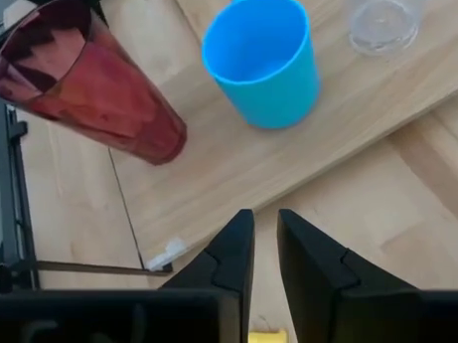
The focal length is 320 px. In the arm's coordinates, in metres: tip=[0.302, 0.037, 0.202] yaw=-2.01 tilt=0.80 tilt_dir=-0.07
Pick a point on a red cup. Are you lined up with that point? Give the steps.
Red cup: at (82, 80)
Where the gripper would land, going straight down: (335, 268)
Offset right in the picture ≈ -0.142 m
Offset up in the picture ≈ 0.118 m
Picture right, in the arm's axes = (cos(yaw), sin(yaw)) = (cos(-2.01), sin(-2.01)) = (-0.425, -0.905)
Picture up, in the arm's axes = (-sin(yaw), cos(yaw)) = (0.905, -0.425)
Move = offset right × picture right + offset up × picture up = -0.142 × (-0.425, -0.905) + 0.118 × (0.905, -0.425) = (0.167, 0.078) m
Goal = tip + move = (0.302, 0.037) + (0.167, 0.078) = (0.469, 0.115) m
Length of the move = √(0.167² + 0.078²) = 0.184 m
Lined up (within 0.02 m)? 0.184 ≥ 0.02, so no
